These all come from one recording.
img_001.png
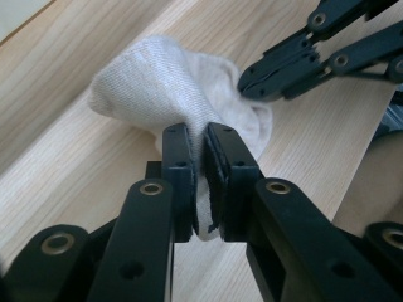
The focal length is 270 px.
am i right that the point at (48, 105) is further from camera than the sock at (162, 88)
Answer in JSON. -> {"estimate": true}
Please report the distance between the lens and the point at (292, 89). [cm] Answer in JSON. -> {"estimate_cm": 14.2}
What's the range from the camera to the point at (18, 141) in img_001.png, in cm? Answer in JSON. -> {"estimate_cm": 12.5}
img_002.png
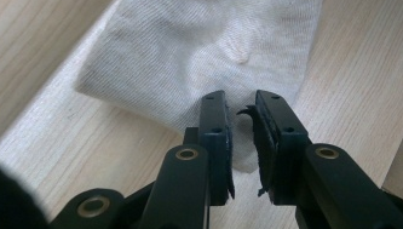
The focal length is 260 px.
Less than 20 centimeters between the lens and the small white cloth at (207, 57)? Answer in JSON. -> {"estimate": true}
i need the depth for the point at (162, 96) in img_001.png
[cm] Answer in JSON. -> {"estimate_cm": 9.3}
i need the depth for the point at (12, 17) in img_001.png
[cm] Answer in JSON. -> {"estimate_cm": 11.7}
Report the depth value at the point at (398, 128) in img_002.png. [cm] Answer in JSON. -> {"estimate_cm": 14.3}
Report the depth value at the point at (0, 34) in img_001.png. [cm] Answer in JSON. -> {"estimate_cm": 11.9}
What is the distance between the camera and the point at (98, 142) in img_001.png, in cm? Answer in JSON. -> {"estimate_cm": 13.9}
